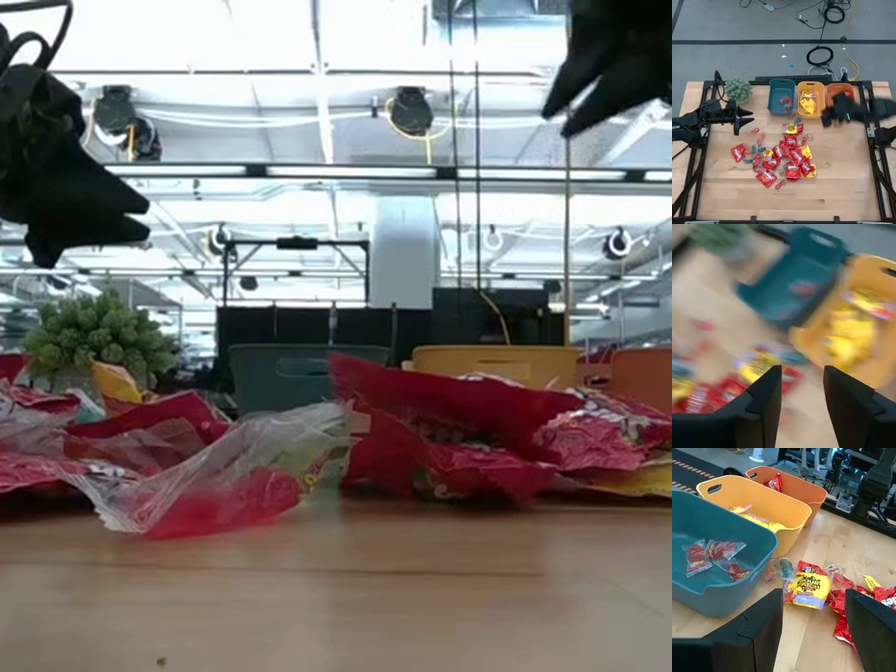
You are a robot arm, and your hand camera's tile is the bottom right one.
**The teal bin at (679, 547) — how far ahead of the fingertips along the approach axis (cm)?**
22.5 centimeters.

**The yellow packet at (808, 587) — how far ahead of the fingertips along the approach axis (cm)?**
19.5 centimeters.

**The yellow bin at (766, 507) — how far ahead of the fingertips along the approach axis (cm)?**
38.7 centimeters.

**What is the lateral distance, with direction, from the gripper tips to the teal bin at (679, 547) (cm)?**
Looks like 21.1 centimeters left.

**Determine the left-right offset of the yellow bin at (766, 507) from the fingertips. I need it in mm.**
Roughly 87 millimeters left.

